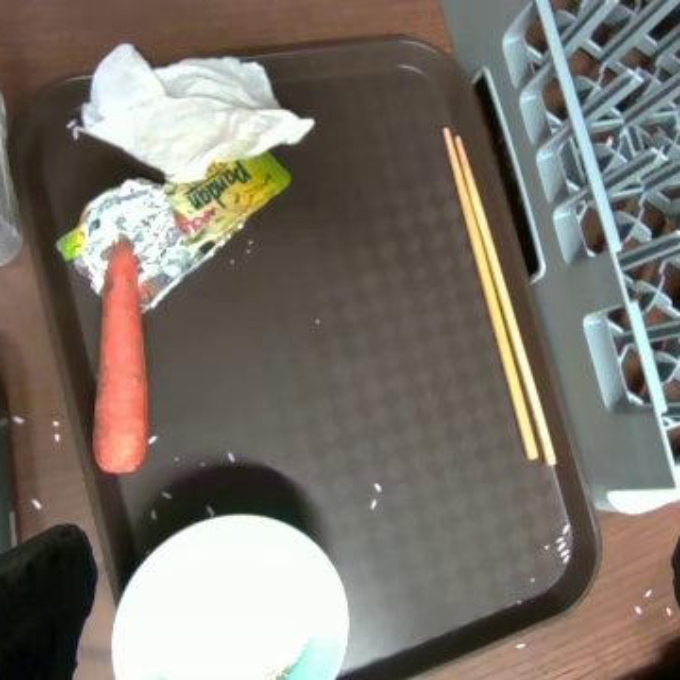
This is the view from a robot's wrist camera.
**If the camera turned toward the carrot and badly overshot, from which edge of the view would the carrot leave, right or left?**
right

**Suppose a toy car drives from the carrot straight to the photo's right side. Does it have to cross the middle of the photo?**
yes

